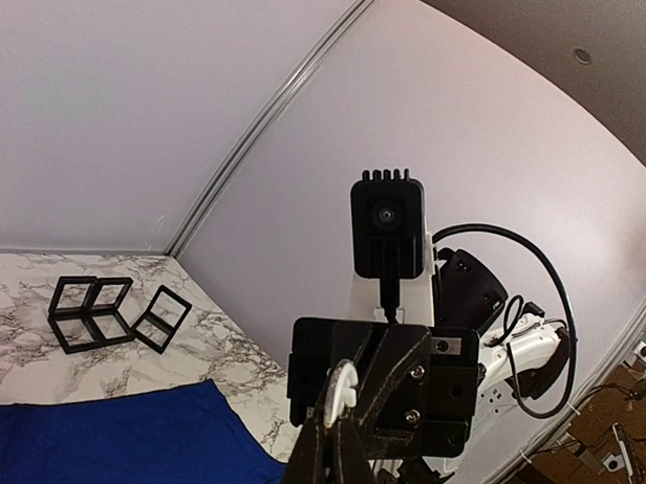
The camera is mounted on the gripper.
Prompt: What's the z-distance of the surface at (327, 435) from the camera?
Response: 8.1 centimetres

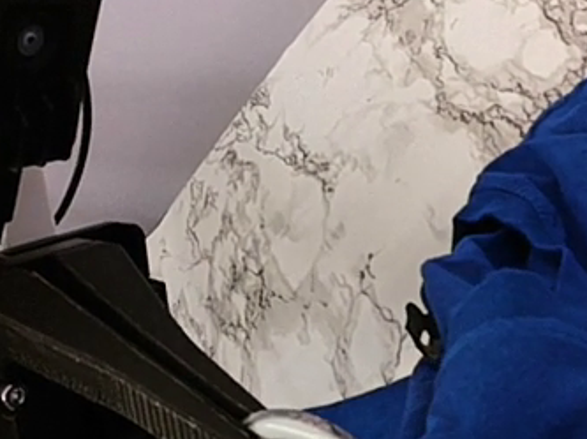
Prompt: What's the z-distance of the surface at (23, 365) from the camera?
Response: 12.1 centimetres

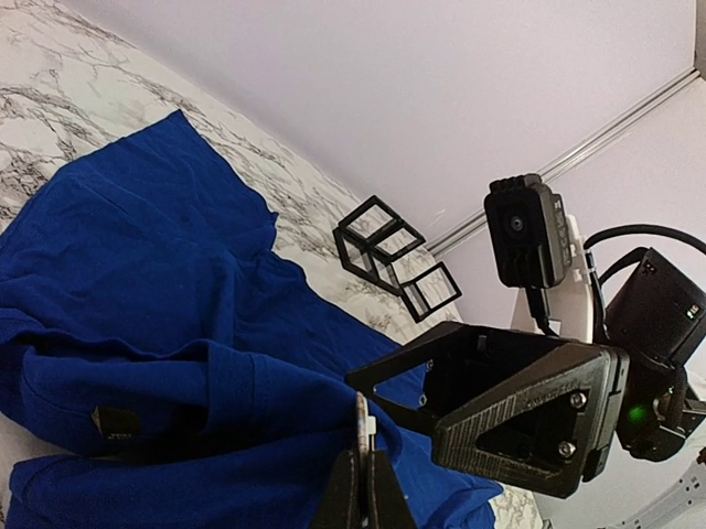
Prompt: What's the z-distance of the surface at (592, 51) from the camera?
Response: 57.2 centimetres

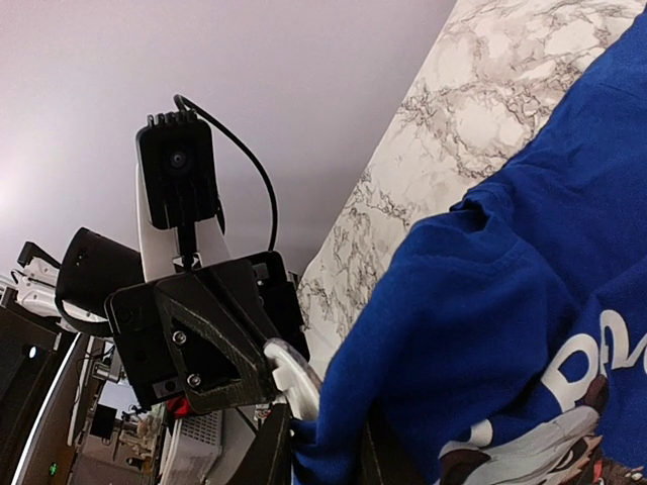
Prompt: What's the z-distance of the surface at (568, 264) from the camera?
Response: 15.8 centimetres

